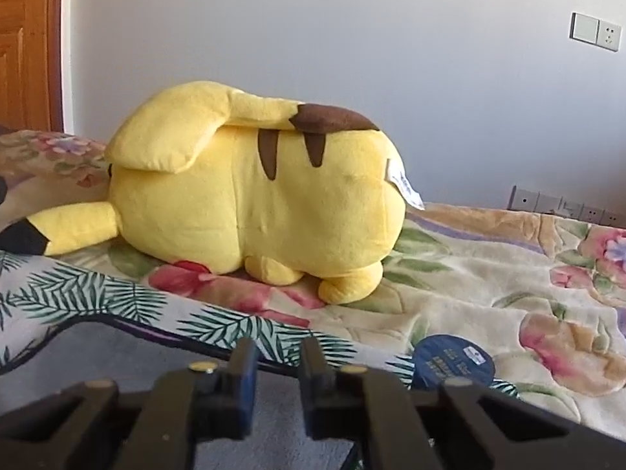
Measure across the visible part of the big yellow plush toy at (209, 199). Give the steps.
Real size ~ 21.2 cm
Endpoints: (199, 263), (227, 87)
Size in the image = sqrt((227 - 199)**2 + (263 - 87)**2) = 178 px
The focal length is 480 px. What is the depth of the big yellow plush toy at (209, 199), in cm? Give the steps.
Depth = focal length * real size / size in the image = 480 * 21.2 / 178 = 57.2 cm
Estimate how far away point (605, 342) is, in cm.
48.0
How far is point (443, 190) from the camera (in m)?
1.47
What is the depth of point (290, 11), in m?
1.39
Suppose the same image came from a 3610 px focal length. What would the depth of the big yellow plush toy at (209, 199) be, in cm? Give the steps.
Depth = focal length * real size / size in the image = 3610 * 21.2 / 178 = 430.0 cm
